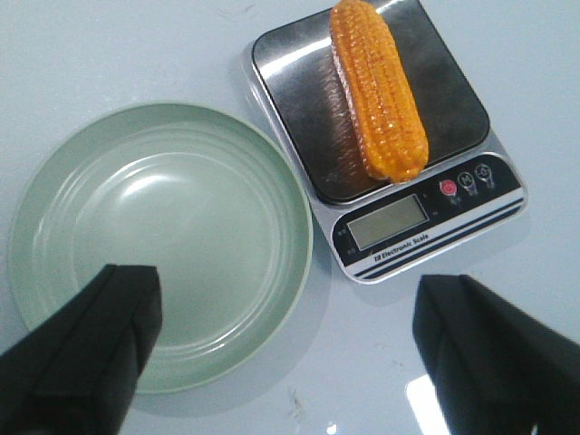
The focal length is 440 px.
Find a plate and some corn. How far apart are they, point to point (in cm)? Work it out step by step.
Plate: at (176, 188), depth: about 31.9 cm
Corn: at (393, 145), depth: about 26.5 cm
Gap in the image plane: about 14.6 cm
Depth gap = 31.9 - 26.5 = 5.4 cm
Straight-line distance = sqrt(gap in the image plane^2 + depth gap^2) = sqrt(14.6^2 + 5.4^2) = 15.6 cm
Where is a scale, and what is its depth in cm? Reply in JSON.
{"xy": [381, 227], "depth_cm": 30.2}
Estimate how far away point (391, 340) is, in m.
0.30
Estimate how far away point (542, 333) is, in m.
0.08
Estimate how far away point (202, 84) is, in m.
0.35
